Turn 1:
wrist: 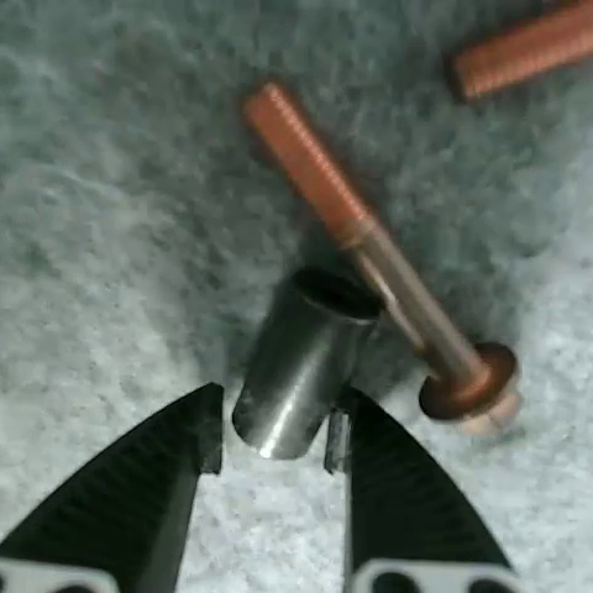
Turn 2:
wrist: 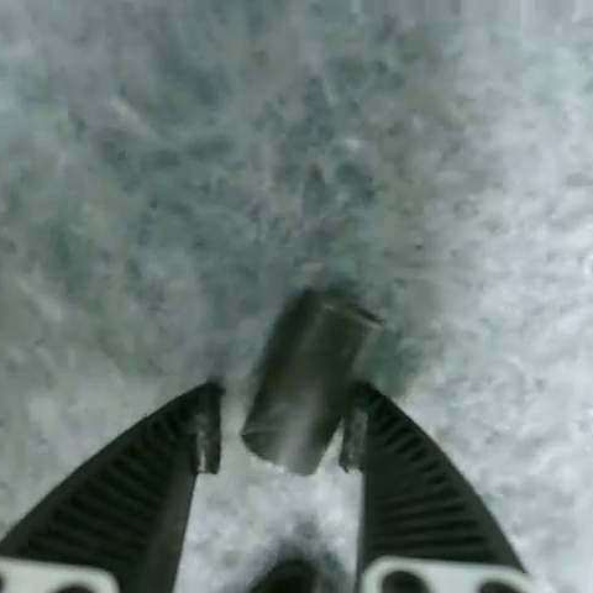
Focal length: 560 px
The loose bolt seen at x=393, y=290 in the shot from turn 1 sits 0.10 meters from the camera.
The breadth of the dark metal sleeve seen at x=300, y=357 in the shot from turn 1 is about 0.02 meters.
